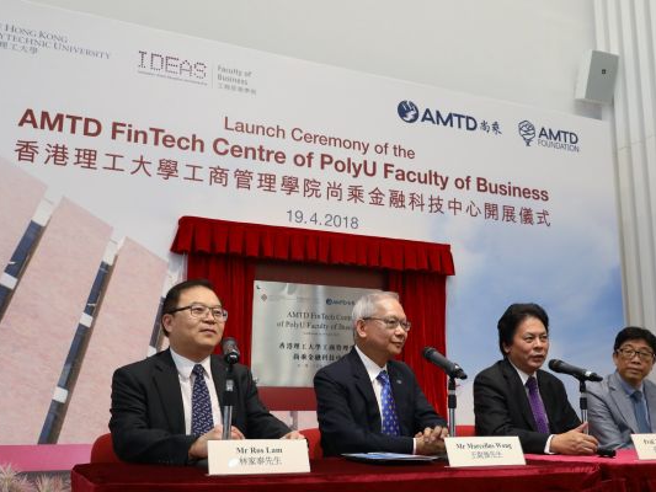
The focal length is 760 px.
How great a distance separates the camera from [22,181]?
4090mm

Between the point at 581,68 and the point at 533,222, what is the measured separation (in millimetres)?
1770

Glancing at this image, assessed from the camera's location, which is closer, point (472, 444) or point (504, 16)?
point (472, 444)

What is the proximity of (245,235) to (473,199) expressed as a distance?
5.62ft

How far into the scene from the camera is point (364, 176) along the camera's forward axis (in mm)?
5033

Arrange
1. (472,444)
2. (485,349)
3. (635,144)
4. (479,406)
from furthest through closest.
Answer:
(635,144) > (485,349) > (479,406) > (472,444)

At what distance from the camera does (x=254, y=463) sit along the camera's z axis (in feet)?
5.88

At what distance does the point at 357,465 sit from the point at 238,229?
2704 millimetres

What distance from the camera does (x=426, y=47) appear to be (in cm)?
592

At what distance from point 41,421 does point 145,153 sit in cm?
156

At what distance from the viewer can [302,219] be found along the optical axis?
479 cm

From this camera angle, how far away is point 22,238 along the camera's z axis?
4.06 m

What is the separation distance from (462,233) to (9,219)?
286 centimetres

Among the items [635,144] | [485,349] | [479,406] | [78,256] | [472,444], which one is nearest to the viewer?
[472,444]

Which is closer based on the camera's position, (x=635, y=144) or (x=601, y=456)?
(x=601, y=456)

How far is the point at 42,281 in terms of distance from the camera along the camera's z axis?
4.05 meters

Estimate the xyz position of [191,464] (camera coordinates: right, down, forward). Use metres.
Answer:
(-0.37, 0.60, 2.10)

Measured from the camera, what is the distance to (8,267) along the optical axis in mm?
3980

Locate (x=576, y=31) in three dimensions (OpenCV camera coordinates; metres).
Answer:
(2.19, -1.89, 6.60)

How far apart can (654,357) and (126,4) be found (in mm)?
3874

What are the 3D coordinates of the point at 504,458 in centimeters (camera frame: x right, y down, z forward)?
(48, 58, 207)

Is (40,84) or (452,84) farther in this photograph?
(452,84)

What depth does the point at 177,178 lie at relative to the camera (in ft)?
14.7
